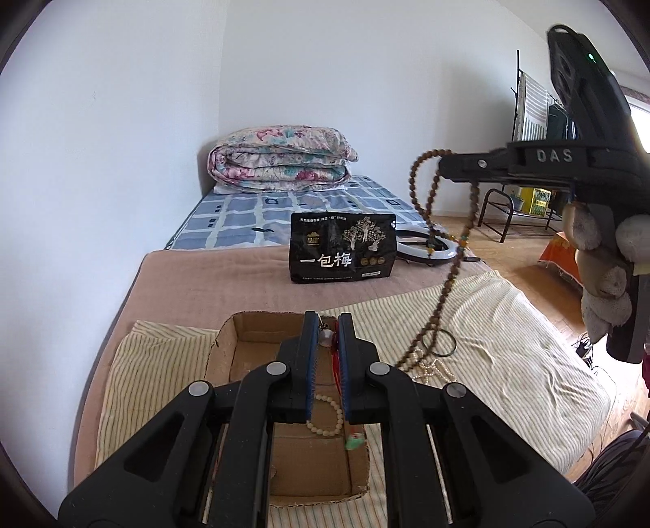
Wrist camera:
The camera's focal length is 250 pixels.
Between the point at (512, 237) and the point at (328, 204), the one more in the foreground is the point at (328, 204).
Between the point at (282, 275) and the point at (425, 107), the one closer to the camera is the point at (282, 275).
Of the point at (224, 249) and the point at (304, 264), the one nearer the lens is the point at (304, 264).
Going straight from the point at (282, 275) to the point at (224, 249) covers 0.192 metres.
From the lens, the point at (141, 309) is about 0.400 metres away.
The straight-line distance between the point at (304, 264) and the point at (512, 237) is 2.175 metres.
